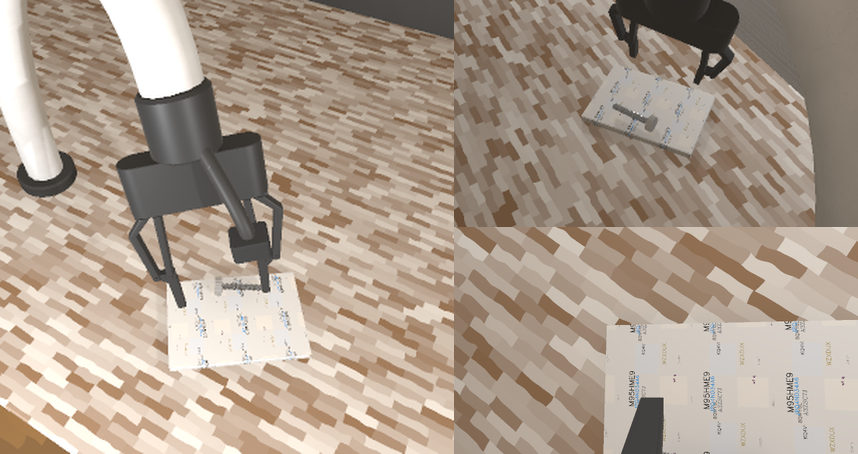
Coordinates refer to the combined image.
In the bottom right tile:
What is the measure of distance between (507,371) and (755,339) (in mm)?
202

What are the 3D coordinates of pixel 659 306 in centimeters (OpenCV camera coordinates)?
(0.3, -2.6, 20.4)

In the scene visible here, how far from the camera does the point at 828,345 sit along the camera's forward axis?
0.166m

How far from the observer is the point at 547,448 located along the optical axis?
0.212 meters

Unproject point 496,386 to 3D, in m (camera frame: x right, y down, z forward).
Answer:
(-0.136, 0.039, 0.228)

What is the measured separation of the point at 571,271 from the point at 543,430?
132 mm

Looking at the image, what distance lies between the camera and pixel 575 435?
20.8 centimetres

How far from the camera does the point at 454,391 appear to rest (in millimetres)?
236

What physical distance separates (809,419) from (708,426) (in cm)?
6.4

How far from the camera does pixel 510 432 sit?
220 millimetres

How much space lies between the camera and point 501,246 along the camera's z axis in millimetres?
241

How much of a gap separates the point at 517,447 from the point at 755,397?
0.193 m

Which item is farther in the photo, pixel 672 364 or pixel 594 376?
pixel 594 376

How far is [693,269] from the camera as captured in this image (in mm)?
201

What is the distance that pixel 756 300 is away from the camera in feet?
0.620

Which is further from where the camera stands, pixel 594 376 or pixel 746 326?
pixel 594 376
